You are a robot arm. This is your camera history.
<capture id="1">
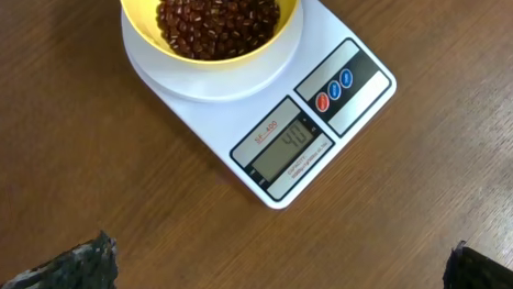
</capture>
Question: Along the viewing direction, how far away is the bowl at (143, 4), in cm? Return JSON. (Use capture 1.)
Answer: {"answer_cm": 26.0}

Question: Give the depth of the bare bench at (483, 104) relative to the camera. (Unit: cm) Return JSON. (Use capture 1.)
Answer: {"answer_cm": 30.7}

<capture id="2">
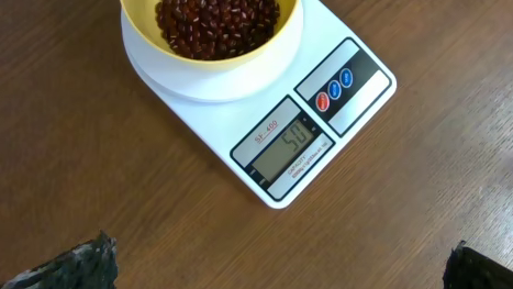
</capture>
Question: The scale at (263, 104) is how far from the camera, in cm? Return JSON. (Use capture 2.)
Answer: {"answer_cm": 28.5}

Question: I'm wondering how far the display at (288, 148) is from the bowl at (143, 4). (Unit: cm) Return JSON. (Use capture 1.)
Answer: {"answer_cm": 15.0}

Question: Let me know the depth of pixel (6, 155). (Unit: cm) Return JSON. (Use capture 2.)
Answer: {"answer_cm": 30.7}

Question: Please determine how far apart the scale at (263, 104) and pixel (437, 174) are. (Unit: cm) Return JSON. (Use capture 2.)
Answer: {"answer_cm": 16.3}

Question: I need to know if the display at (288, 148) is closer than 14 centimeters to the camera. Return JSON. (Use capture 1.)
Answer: {"answer": false}

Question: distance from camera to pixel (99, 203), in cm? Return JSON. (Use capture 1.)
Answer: {"answer_cm": 29.9}

